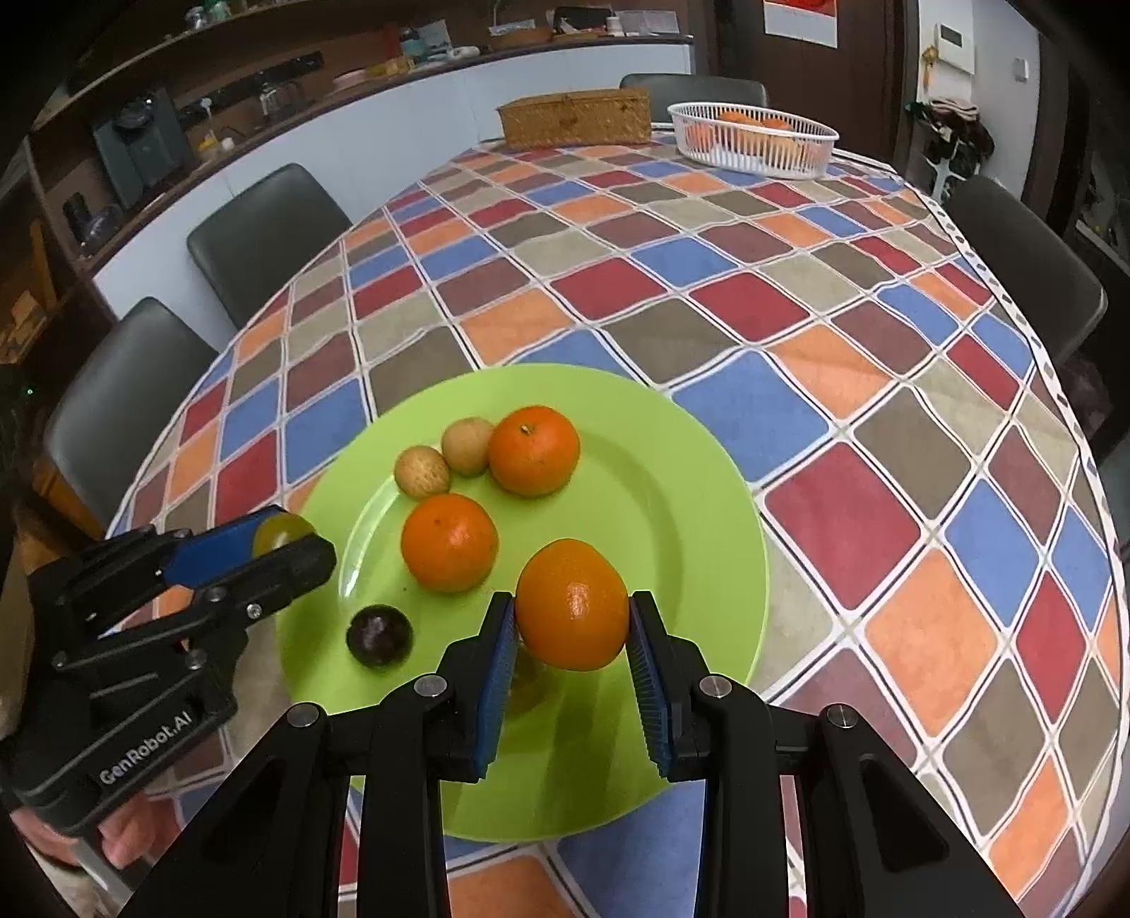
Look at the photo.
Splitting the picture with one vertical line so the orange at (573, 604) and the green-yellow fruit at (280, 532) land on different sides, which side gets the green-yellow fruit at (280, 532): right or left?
Left.
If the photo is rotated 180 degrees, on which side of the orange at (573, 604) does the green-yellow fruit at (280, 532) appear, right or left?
Right.
